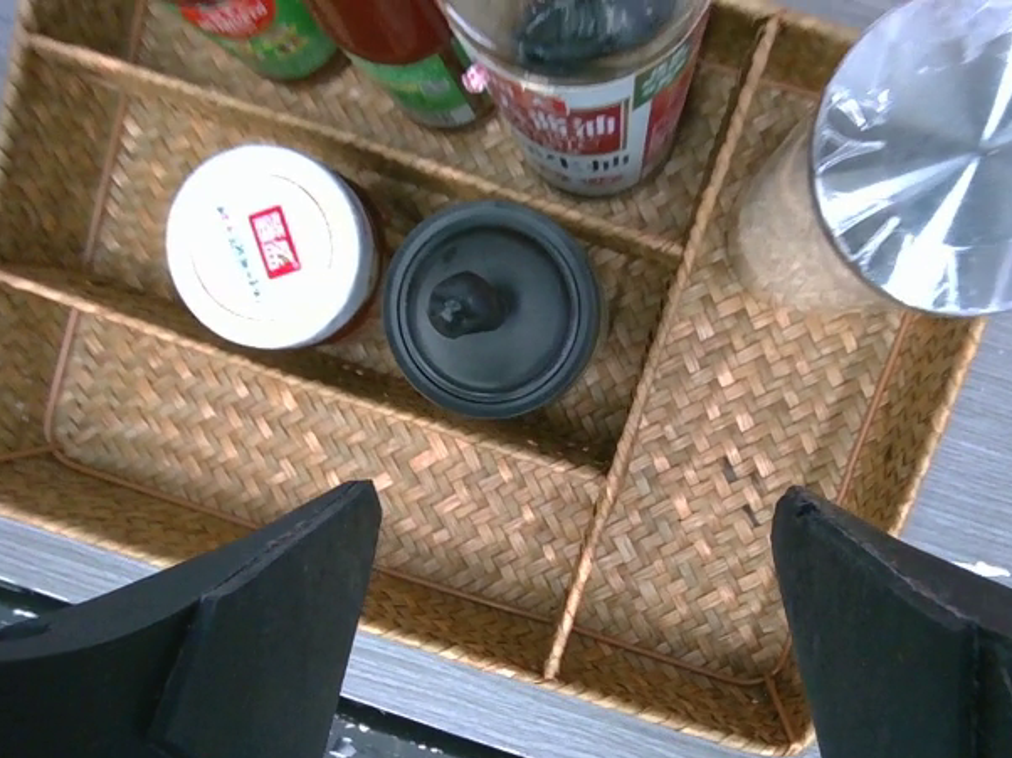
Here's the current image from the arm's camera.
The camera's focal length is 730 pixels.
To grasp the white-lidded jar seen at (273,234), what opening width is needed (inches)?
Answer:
2.5 inches.
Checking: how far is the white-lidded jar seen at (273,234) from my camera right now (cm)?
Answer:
21.8 centimetres.
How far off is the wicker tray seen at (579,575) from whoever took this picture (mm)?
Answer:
262 millimetres.
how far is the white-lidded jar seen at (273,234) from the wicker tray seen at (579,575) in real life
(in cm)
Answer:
15.2 centimetres.
